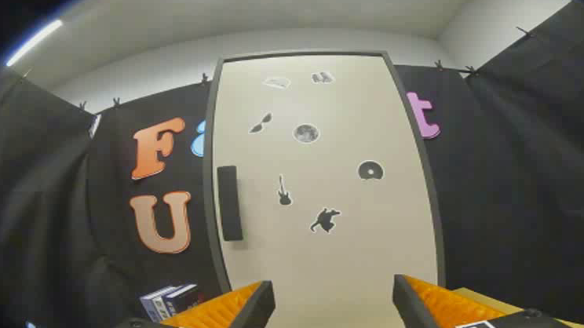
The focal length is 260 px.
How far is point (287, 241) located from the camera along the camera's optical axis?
392 millimetres

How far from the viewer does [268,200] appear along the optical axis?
41.0cm

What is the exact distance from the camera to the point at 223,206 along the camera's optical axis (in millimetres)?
396

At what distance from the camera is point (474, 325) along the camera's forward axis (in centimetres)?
5.8

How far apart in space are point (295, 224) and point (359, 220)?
0.10 m

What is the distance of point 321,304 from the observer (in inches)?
14.31

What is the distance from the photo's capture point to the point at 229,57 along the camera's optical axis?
507 millimetres

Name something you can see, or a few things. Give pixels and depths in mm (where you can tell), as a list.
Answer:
- tall cabinet (323, 201): 405 mm
- black vertical handle (229, 203): 396 mm
- small blue-and-white box (170, 300)

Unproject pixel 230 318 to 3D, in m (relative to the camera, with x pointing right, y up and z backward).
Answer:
(-0.031, -0.076, -0.093)

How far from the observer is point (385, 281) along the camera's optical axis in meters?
0.36

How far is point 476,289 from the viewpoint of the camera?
790 mm

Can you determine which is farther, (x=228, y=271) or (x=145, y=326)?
(x=228, y=271)

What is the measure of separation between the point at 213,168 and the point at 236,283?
22.4 centimetres

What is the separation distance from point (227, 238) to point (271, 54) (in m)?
0.42

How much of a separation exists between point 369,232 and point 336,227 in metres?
0.06

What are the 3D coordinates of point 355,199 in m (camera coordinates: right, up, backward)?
(0.103, -0.066, -0.404)
